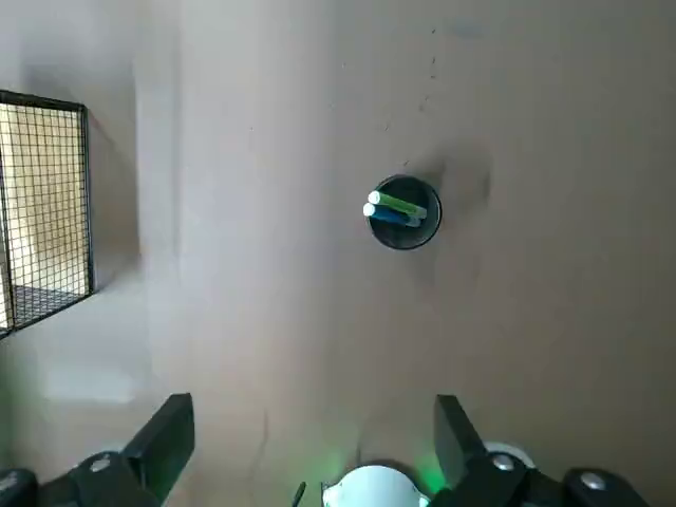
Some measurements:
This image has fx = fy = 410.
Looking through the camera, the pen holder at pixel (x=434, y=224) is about 53 cm away.
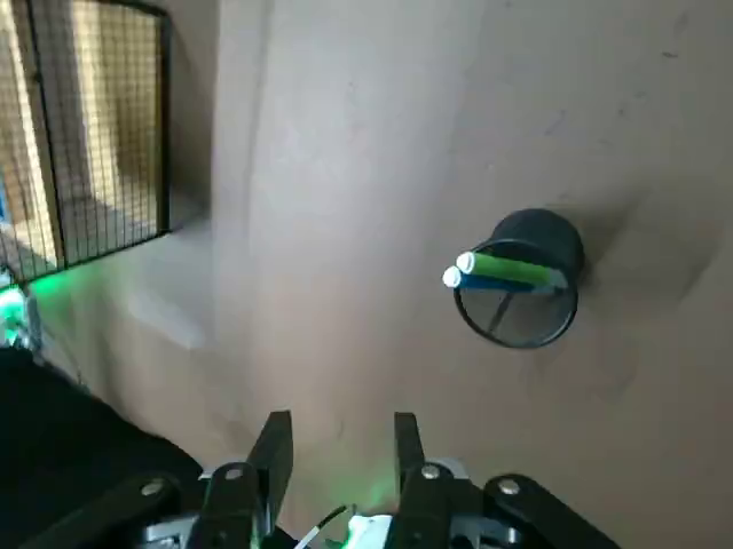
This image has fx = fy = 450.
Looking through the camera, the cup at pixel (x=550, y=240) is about 34 cm away.
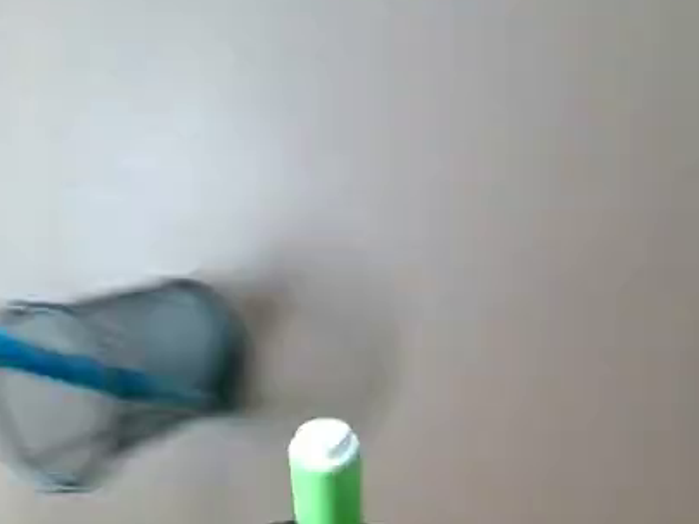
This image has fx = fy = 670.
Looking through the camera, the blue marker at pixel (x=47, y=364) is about 30 cm away.
